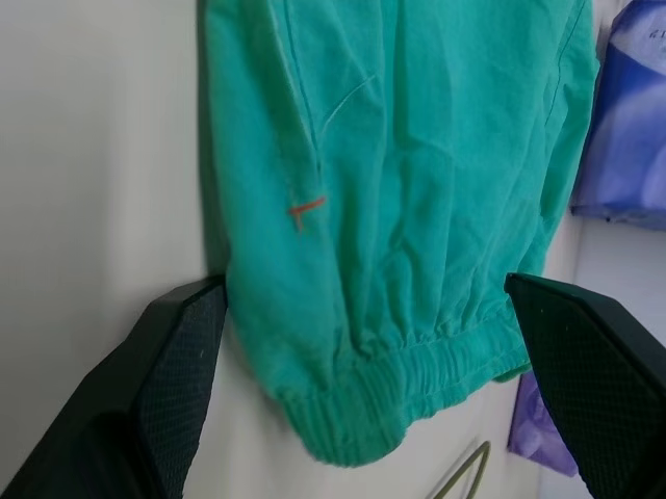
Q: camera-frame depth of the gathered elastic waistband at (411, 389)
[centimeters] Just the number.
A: 13.3
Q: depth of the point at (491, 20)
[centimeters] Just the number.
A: 15.2
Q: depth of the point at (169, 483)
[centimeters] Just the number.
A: 6.7
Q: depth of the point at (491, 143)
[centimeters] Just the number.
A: 15.8
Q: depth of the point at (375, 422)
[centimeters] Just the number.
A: 11.4
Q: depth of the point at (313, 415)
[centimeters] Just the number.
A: 10.6
